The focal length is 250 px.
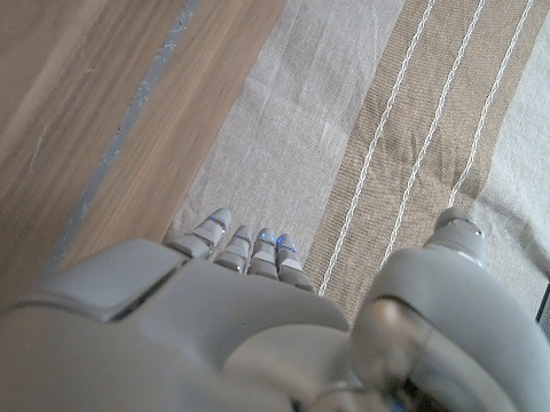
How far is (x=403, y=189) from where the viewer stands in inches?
20.67

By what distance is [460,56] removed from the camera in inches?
21.08

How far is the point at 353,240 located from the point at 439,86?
37.0 centimetres

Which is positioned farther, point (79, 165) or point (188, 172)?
point (188, 172)

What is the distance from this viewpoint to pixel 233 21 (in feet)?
1.15

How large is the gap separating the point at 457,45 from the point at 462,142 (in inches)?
8.05

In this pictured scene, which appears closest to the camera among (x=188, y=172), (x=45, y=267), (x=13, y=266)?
(x=13, y=266)

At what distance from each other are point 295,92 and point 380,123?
0.19 m

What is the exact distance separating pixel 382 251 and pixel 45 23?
1.750 feet

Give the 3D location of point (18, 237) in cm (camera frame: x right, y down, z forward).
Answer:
(-17.2, 2.0, 19.6)

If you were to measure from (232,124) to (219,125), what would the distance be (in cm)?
2.9

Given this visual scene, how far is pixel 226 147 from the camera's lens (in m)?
0.51

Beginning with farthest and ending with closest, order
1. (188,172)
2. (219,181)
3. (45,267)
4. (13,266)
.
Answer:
1. (219,181)
2. (188,172)
3. (45,267)
4. (13,266)

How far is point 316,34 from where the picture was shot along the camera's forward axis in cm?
52.7

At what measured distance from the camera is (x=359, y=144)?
0.52 meters

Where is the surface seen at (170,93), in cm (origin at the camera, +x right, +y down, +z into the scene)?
(-10.9, -11.1, 29.1)

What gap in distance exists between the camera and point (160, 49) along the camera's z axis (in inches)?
9.58

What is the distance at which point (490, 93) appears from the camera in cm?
53.6

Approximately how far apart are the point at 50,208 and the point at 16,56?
104 mm

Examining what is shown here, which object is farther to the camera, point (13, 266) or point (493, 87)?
point (493, 87)

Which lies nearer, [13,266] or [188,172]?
[13,266]

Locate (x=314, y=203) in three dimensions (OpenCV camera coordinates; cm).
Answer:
(8.3, -0.5, 51.2)

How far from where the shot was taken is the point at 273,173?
0.51m
